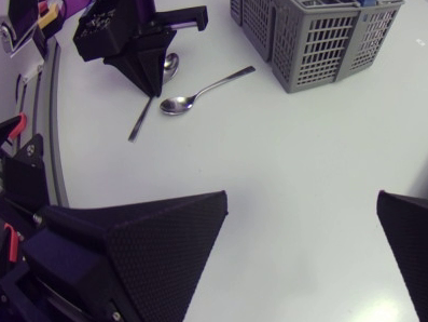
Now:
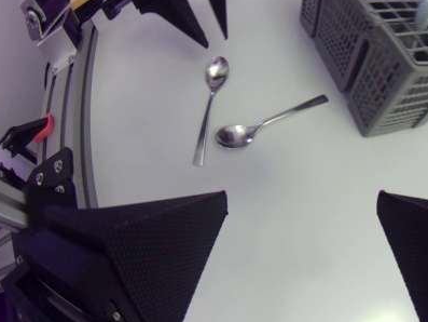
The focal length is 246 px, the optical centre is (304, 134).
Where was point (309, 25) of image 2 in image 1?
[237, 15]
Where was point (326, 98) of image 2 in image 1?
[253, 68]
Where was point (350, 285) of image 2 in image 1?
[293, 222]
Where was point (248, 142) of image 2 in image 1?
[188, 107]
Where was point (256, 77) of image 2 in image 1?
[194, 61]
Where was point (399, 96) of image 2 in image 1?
[302, 43]
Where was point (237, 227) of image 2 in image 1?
[182, 179]
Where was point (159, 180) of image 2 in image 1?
[116, 153]
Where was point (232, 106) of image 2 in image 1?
[174, 85]
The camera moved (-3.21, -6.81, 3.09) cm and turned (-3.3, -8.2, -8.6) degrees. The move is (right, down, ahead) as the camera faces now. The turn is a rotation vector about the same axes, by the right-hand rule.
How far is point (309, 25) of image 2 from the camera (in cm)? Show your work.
In image 1: (237, 15)
Lens distortion: too large to triangulate
Estimated depth ≈ 30.7 cm
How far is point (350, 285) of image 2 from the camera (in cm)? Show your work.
In image 1: (293, 222)
Lens distortion: too large to triangulate
Estimated depth ≈ 18.9 cm
